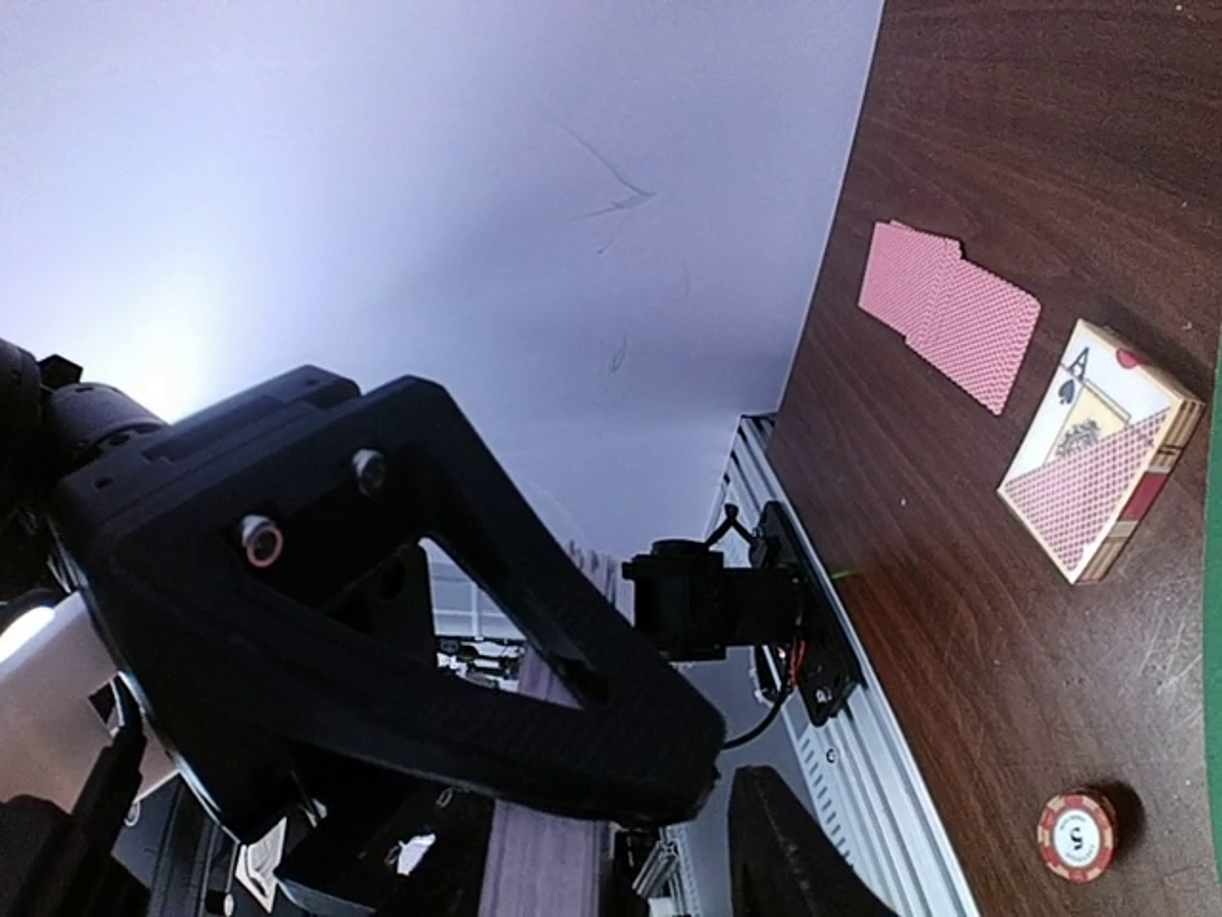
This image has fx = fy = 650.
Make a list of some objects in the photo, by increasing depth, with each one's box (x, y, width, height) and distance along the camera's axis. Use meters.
1. poker chip: [1037, 789, 80, 94]; 0.190 m
2. playing card box: [999, 321, 206, 262]; 0.204 m
3. red playing card: [1002, 411, 167, 158]; 0.225 m
4. red playing card: [907, 260, 134, 155]; 0.312 m
5. red playing card: [859, 224, 101, 112]; 0.378 m

